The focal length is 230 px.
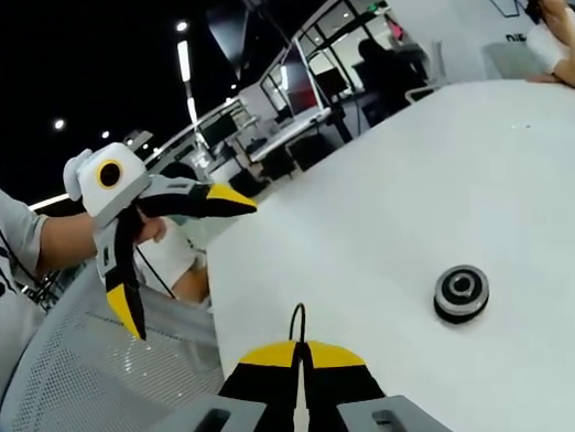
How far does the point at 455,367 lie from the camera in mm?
95

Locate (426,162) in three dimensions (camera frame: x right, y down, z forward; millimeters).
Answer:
(222, -88, 321)

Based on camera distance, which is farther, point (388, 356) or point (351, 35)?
point (351, 35)

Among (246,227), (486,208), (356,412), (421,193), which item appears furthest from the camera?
(246,227)

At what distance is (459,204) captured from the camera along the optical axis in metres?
0.21

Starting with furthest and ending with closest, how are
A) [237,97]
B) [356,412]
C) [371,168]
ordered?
[237,97]
[371,168]
[356,412]

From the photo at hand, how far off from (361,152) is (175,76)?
3.81m

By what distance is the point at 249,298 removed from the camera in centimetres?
28.2

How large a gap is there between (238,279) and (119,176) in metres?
0.22

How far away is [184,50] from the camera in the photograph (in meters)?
2.28

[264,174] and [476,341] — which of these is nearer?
[476,341]

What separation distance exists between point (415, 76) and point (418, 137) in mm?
1912

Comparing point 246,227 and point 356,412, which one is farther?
point 246,227

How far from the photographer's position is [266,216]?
0.50 metres

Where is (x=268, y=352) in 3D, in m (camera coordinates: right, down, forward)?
(-0.009, 0.057, 0.086)

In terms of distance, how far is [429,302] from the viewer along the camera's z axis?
14.7 cm

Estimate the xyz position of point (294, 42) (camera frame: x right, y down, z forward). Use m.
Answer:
(0.012, -0.500, 0.537)

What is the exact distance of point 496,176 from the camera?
20.0 centimetres

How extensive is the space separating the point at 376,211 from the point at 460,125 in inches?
12.64

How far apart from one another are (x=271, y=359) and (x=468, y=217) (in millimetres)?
225

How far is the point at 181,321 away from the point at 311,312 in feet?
0.57

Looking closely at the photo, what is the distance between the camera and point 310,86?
0.59 m

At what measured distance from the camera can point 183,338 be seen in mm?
238
